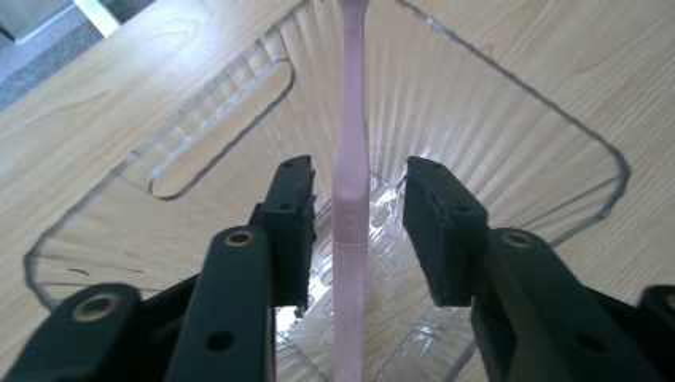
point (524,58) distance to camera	214 mm
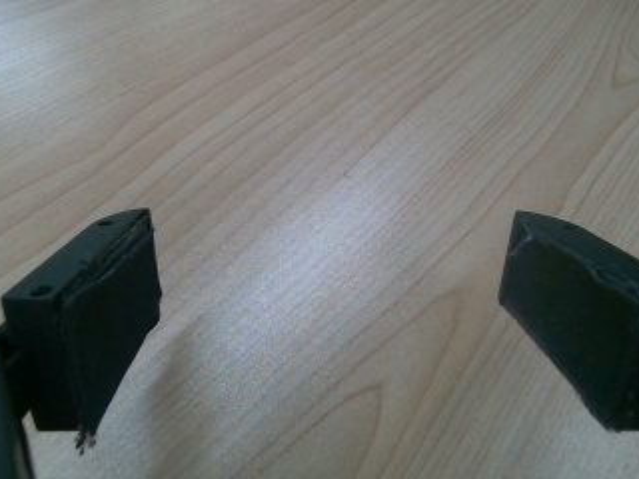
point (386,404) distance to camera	116 mm
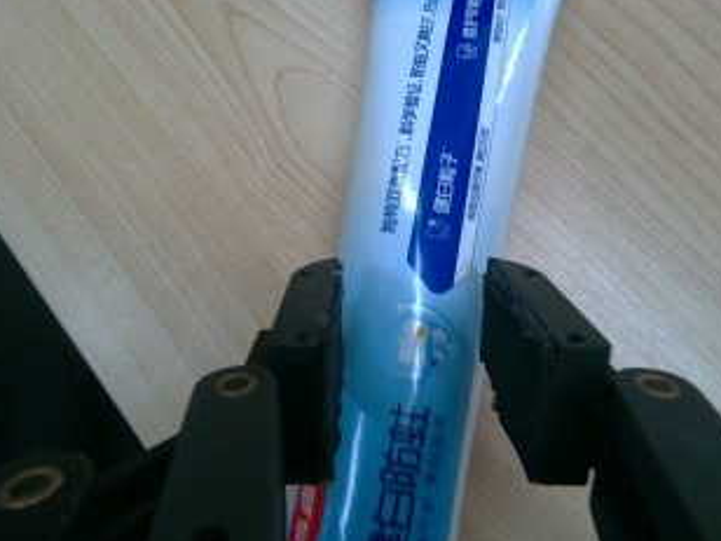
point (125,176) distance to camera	158 mm
